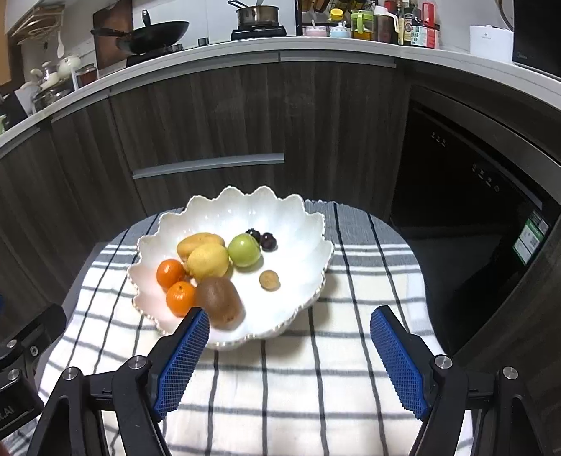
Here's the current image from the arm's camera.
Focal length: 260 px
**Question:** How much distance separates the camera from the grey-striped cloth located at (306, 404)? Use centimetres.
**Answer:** I'd say 22.8 cm.

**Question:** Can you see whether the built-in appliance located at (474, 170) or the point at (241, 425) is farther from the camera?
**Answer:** The more distant is the built-in appliance located at (474, 170).

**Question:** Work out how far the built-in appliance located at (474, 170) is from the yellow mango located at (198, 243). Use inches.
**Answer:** Around 21.4 in, point to point.

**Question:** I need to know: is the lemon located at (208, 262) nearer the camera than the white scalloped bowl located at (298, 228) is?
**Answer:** yes

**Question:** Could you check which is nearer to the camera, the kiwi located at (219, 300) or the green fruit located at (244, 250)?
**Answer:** It looks like the kiwi is nearer.

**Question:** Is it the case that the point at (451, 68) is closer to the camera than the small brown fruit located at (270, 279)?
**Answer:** no

